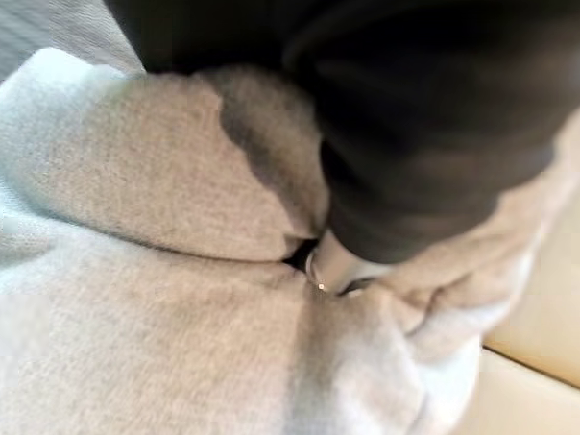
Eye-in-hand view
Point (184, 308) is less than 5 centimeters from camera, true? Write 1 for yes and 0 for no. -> 0
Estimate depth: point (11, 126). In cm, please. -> 7.9 centimeters
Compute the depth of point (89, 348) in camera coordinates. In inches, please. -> 2.9 inches
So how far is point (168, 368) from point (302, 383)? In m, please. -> 0.036 meters
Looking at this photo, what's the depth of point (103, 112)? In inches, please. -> 2.9 inches
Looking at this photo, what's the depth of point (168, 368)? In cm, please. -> 7.5 centimeters
